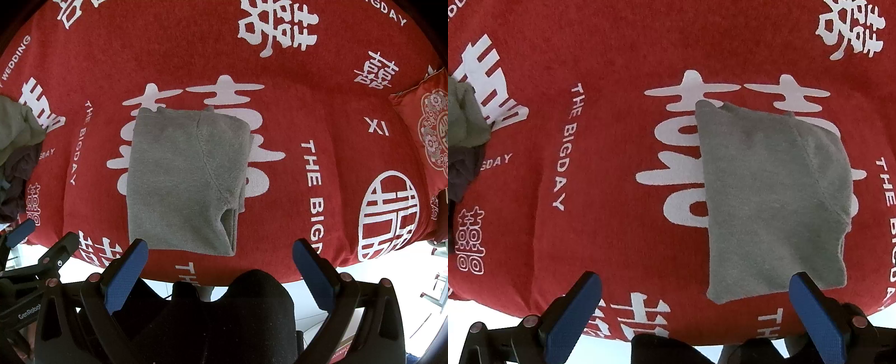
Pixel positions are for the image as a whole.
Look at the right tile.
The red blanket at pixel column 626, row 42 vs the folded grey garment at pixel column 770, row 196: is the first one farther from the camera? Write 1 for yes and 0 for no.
1
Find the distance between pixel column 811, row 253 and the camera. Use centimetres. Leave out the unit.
23.3
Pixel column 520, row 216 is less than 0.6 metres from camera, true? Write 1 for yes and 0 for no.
1
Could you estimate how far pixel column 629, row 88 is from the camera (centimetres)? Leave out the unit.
43.5
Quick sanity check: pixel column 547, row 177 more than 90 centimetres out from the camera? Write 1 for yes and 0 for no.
0
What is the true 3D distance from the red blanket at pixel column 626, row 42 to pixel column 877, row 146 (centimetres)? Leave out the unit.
52.7
